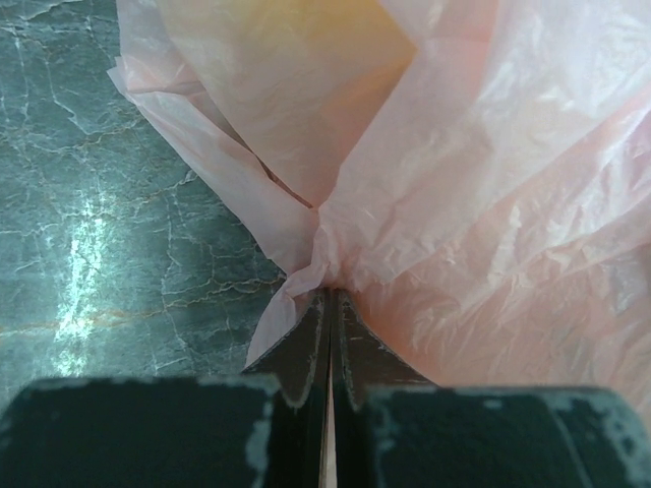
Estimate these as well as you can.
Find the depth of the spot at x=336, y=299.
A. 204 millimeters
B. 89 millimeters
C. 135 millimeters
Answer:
C
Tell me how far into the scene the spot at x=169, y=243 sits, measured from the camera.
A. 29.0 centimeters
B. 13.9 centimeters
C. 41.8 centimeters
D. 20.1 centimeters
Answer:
B
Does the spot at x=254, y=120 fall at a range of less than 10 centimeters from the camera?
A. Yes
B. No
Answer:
B
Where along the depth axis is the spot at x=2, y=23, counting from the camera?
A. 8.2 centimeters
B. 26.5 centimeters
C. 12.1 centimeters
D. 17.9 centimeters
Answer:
C
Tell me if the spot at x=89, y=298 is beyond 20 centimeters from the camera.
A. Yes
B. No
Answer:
B
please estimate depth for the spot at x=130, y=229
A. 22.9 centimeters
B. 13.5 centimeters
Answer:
B
